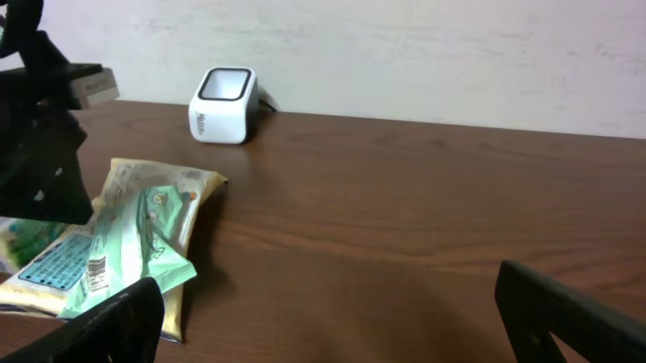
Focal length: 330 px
(1) Hooking the barcode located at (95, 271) and towing it leftward across the picture would take it which way, toward the centre or away from the centre?
Solution: Away from the centre.
(2) If one sentence says the mint packet located at (133, 255) is not left of centre and another says the mint packet located at (133, 255) is not right of centre, which sentence is correct, the first or the second?
Solution: The second.
